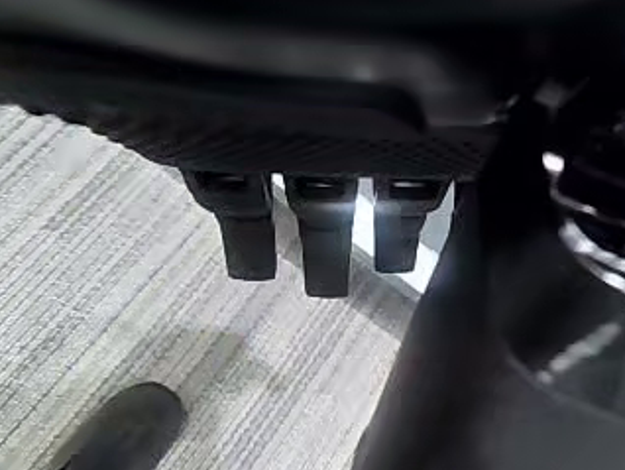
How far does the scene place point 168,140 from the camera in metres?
0.07

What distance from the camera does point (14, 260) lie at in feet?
1.87

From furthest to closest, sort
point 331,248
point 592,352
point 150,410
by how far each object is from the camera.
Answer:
point 150,410 > point 331,248 > point 592,352

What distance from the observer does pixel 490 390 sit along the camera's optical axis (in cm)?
5.6

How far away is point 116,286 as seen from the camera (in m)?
0.58

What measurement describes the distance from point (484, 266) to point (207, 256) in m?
0.56

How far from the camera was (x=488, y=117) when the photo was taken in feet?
0.20

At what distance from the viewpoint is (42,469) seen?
20.58 inches

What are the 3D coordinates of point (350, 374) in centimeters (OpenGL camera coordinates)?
(4.0, -14.5, -60.6)

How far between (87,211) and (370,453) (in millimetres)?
570

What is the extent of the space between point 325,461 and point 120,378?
0.20 m

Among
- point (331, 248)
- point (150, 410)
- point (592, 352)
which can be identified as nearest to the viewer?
point (592, 352)

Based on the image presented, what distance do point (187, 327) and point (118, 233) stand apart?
110 mm

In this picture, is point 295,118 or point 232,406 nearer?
point 295,118

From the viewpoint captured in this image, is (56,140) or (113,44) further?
(56,140)

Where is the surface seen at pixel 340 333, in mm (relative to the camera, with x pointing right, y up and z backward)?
(30, -103, -618)

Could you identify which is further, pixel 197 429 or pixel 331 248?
pixel 197 429

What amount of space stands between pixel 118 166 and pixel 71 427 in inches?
9.78

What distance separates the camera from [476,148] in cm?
6.6

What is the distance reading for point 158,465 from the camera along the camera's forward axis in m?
0.54

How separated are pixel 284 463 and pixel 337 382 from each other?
9.3cm

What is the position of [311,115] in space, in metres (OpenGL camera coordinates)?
(0.000, 0.012, -0.064)

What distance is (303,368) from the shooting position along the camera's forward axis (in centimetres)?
59.7
